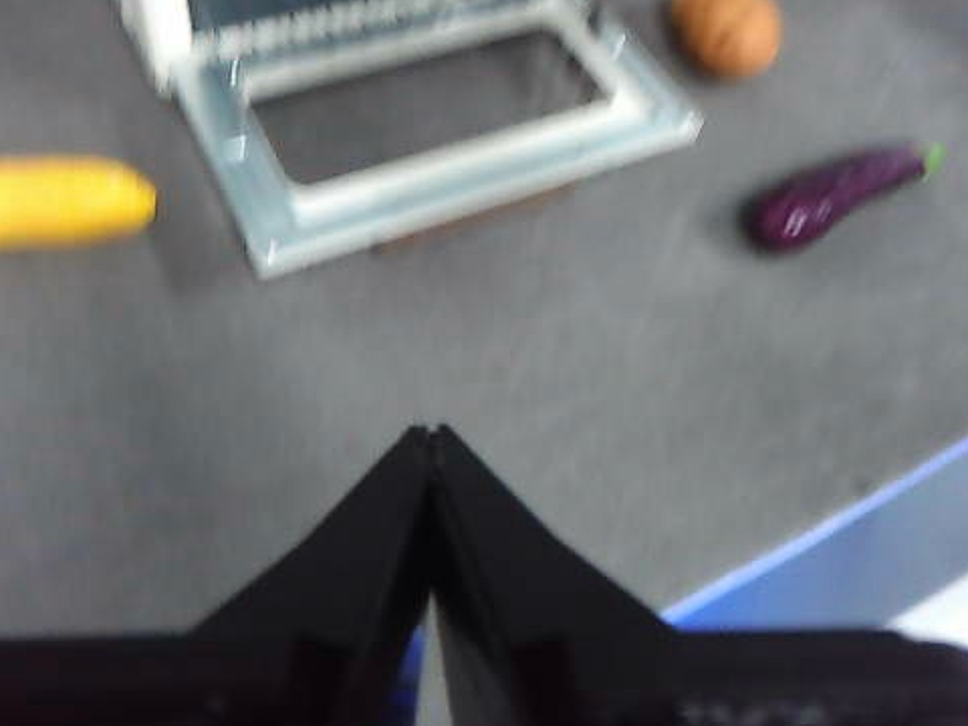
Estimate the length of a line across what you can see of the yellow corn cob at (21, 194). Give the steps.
Actual size ≈ 4.9 cm
Edge pixels: (21, 158), (22, 247)
Size in the image = sqrt((22 - 21)^2 + (247 - 158)^2) = 89 px
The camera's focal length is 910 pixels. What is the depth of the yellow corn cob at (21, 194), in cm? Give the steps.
Distance from the camera = focal length * actual size / size in the image = 910 * 4.9 / 89 = 50.1 cm
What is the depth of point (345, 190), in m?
0.514
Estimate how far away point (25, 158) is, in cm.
55.7
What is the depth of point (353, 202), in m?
0.510
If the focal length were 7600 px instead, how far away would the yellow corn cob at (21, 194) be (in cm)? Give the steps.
Distance from the camera = focal length * actual size / size in the image = 7600 * 4.9 / 89 = 418.4 cm
